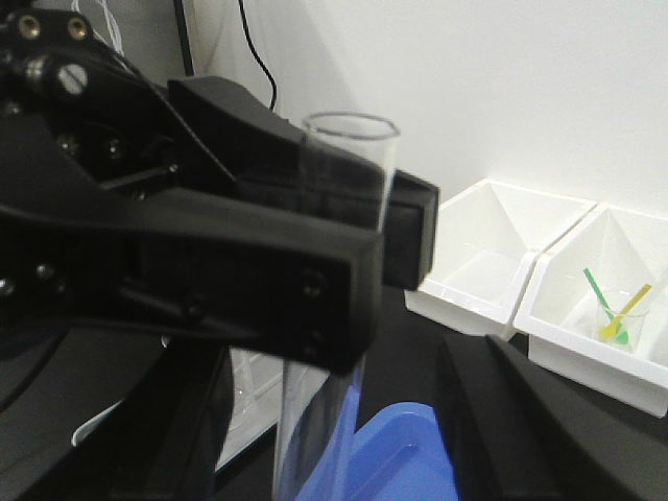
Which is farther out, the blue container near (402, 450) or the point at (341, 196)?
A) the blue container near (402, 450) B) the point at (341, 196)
A) the blue container near (402, 450)

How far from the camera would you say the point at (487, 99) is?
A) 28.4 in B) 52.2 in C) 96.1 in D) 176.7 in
A) 28.4 in

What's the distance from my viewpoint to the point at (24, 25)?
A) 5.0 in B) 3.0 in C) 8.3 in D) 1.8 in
A) 5.0 in

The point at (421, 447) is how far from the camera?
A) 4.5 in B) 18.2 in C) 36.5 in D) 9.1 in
B) 18.2 in

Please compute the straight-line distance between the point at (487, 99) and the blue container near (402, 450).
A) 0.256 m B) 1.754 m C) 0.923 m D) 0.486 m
D) 0.486 m

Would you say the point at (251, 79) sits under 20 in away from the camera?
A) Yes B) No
B) No

